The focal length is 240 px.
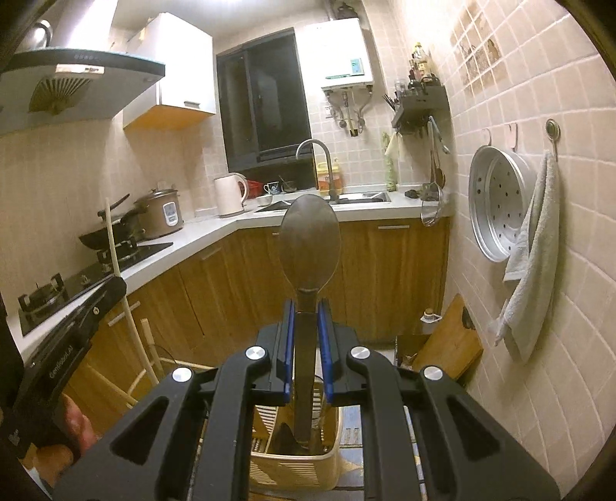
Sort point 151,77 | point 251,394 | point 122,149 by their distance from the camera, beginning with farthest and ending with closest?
point 122,149 > point 151,77 > point 251,394

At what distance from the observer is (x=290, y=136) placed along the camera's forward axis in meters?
1.57

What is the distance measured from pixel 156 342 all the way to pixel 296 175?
4.632 feet

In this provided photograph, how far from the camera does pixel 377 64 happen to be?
1136mm

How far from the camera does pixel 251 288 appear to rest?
131.5cm

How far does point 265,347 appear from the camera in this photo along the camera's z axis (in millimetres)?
84

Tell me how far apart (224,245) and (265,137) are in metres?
0.99

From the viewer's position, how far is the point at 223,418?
1.96 inches

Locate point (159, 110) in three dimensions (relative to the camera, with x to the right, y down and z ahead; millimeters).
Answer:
(-795, -758, 920)

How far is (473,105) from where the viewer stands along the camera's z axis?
18.83 inches

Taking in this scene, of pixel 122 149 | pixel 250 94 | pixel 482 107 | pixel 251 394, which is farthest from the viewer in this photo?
pixel 250 94

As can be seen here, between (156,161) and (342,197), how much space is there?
4.092 ft

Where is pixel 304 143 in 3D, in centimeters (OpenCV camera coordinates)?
(-2.0, -61.9, 127.1)

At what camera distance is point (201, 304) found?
91.8 cm

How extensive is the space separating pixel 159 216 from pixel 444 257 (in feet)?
4.71

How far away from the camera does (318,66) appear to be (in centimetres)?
118.9

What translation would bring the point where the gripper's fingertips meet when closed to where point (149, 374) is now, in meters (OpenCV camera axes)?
(-0.159, 0.086, 0.045)

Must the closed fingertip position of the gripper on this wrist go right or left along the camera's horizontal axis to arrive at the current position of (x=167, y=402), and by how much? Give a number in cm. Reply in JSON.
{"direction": "left", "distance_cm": 4.5}

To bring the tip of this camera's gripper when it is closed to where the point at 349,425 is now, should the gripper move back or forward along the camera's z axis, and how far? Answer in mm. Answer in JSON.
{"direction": "forward", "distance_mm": 116}

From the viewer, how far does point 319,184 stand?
154.6cm

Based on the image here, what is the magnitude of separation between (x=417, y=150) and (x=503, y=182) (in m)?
0.87

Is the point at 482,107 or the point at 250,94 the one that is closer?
the point at 482,107

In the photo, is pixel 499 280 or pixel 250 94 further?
pixel 250 94

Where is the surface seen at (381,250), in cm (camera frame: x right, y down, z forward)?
(34.1, -0.3, 106.0)

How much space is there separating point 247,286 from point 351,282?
570mm

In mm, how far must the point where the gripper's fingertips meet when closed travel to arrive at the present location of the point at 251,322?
1288

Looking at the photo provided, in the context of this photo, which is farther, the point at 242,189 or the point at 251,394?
the point at 242,189
